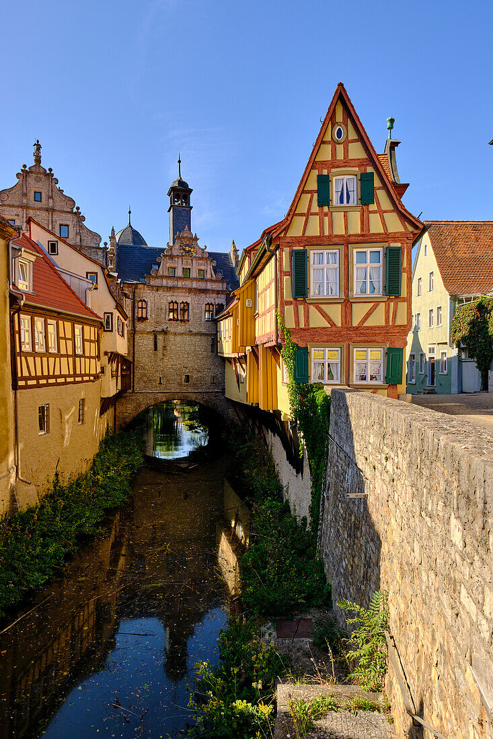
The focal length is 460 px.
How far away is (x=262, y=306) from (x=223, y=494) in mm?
7722

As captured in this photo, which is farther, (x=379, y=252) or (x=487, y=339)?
(x=487, y=339)

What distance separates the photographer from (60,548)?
11336mm

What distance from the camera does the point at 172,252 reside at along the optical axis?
2653cm

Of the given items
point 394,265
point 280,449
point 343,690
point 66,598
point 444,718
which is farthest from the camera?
point 280,449

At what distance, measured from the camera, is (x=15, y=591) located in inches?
372

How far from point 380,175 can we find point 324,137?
1.73 meters

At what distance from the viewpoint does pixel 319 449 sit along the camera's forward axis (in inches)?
396

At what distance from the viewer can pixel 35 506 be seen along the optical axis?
12.1 m

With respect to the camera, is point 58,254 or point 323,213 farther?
point 58,254

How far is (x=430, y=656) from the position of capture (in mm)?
3771

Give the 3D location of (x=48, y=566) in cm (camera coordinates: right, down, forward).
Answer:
(-457, 455, 1066)

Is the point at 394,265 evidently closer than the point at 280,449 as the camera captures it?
Yes

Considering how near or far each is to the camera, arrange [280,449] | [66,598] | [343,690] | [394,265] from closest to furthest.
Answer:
1. [343,690]
2. [66,598]
3. [394,265]
4. [280,449]

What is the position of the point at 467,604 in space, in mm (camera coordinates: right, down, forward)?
(1468, 1560, 3059)

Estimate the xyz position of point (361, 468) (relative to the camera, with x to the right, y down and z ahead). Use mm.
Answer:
(1671, 1442, 6699)

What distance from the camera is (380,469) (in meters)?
5.68

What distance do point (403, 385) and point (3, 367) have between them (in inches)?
387

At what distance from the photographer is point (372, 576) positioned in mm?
5875

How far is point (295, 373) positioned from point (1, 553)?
7.83 meters

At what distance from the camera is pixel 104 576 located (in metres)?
10.9

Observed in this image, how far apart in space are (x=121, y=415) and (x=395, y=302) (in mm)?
18154

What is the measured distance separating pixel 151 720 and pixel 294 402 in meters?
7.13
